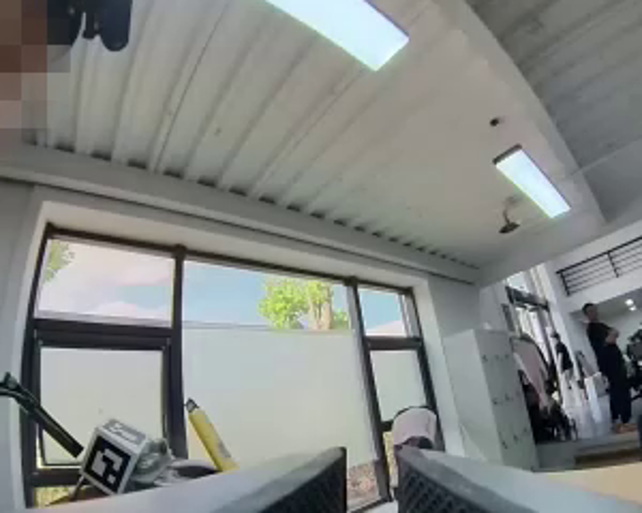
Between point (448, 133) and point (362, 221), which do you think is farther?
point (362, 221)

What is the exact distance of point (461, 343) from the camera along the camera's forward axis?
10.133 feet

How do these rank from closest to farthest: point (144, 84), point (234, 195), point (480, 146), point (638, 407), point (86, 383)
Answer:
point (144, 84), point (86, 383), point (480, 146), point (234, 195), point (638, 407)

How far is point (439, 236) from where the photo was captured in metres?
3.390

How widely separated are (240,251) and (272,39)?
1.602 metres

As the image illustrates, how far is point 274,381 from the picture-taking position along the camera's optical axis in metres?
2.471

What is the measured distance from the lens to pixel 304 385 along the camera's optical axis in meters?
2.597

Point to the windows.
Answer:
(219, 360)

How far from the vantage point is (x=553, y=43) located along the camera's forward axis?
1.380 m

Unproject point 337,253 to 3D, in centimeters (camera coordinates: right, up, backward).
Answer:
(14.3, 3.0, -295.1)

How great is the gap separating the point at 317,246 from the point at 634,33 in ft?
9.060

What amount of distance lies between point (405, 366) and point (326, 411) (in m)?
1.135

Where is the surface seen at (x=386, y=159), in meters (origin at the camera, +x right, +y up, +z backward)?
(0.450, 0.701, -2.250)

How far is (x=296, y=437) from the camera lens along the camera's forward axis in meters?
2.355

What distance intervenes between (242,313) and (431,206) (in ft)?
6.176

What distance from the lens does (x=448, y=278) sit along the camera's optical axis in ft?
12.861

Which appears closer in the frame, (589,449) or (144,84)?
(144,84)

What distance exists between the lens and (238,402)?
7.341ft
